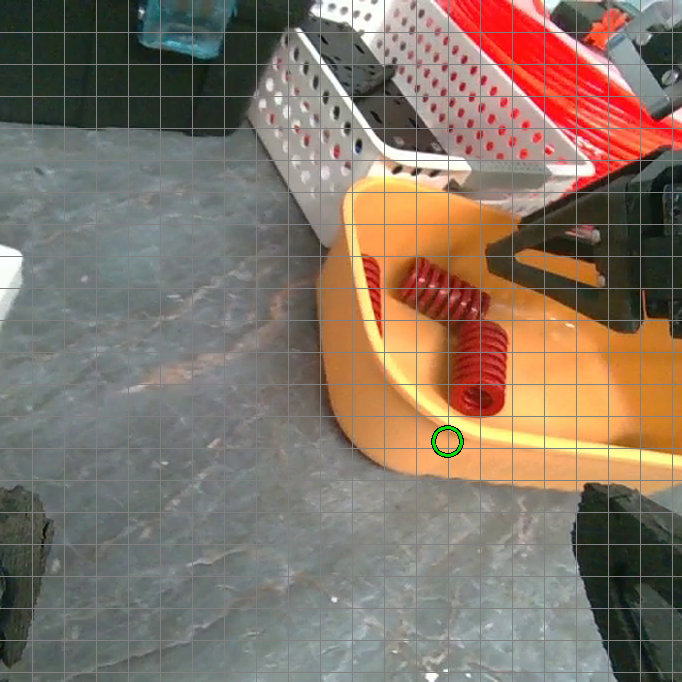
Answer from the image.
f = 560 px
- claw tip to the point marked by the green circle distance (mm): 152
